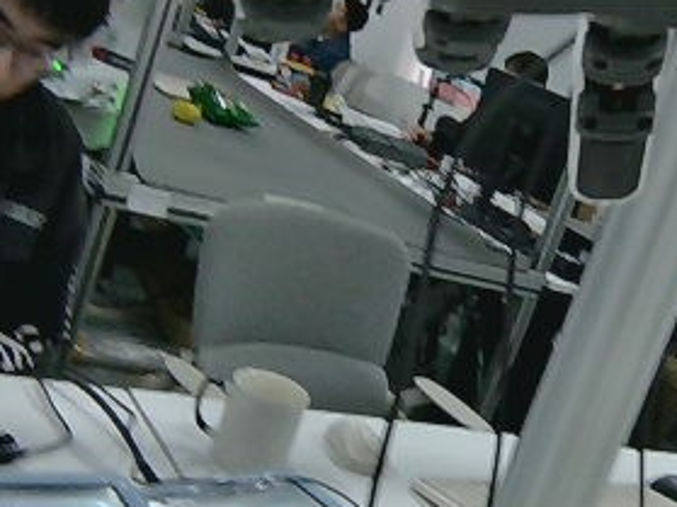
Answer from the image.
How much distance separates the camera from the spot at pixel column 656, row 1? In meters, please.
0.108m.
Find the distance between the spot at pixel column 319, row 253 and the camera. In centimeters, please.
196.6cm.
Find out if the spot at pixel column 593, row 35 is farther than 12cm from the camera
Yes.
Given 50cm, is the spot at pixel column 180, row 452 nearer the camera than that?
No.
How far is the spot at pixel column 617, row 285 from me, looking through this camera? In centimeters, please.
60.5cm.
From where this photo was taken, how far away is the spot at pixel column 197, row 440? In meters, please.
1.263m.
